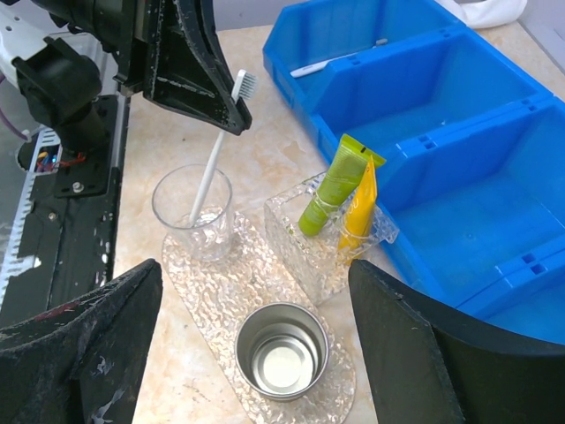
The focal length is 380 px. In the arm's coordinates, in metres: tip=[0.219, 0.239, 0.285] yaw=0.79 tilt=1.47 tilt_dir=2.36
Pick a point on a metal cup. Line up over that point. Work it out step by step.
Metal cup: pixel (282, 351)
Going straight down, the gripper lands at: (264, 385)
Error right in the picture ≈ 0.016 m
Error up in the picture ≈ 0.029 m
Picture right, in the arm's axes = (cos(yaw), sin(yaw)) = (cos(0.79), sin(0.79)) = (0.704, 0.710)
Picture up, in the arm's axes = (-sin(yaw), cos(yaw)) = (-0.710, 0.704)
Move = error right × picture right + error up × picture up = 0.016 × (0.704, 0.710) + 0.029 × (-0.710, 0.704) = (-0.009, 0.032) m
Target = tip + move = (0.219, 0.239) + (-0.009, 0.032) = (0.210, 0.271) m
Distance to move = √((-0.009)² + 0.032²) = 0.033 m
Lined up already (within 0.02 m)? 0.033 ≥ 0.02, so no
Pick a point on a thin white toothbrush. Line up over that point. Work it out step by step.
Thin white toothbrush: pixel (244, 84)
Going straight down, the gripper lands at: (264, 385)
Error right in the picture ≈ -0.013 m
Error up in the picture ≈ 0.185 m
Picture right, in the arm's axes = (cos(yaw), sin(yaw)) = (cos(0.79), sin(0.79)) = (0.704, 0.710)
Picture up, in the arm's axes = (-sin(yaw), cos(yaw)) = (-0.710, 0.704)
Move = error right × picture right + error up × picture up = -0.013 × (0.704, 0.710) + 0.185 × (-0.710, 0.704) = (-0.141, 0.121) m
Target = tip + move = (0.219, 0.239) + (-0.141, 0.121) = (0.078, 0.360) m
Distance to move = √((-0.141)² + 0.121²) = 0.186 m
Lined up already (within 0.02 m)? 0.186 ≥ 0.02, so no
